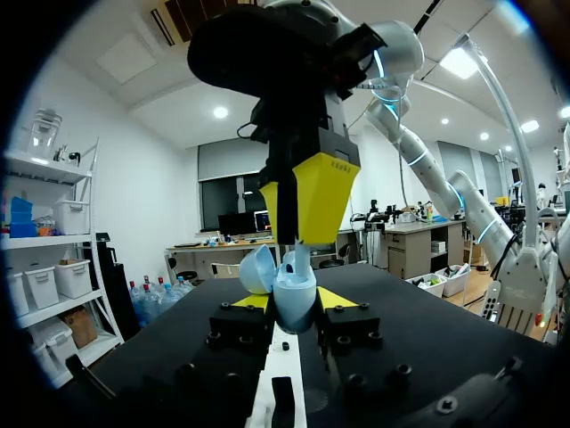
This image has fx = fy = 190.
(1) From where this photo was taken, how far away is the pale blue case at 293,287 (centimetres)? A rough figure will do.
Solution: It's roughly 9 centimetres from the lens.
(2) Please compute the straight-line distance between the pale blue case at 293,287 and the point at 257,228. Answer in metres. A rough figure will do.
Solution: 2.74 metres
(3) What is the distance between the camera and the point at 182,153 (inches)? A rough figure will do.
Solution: It's roughly 111 inches from the lens.
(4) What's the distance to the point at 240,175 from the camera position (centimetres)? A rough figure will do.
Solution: Roughly 307 centimetres.
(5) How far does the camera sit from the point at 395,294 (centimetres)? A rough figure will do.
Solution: About 39 centimetres from the camera.
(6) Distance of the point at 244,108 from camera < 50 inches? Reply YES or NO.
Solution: NO
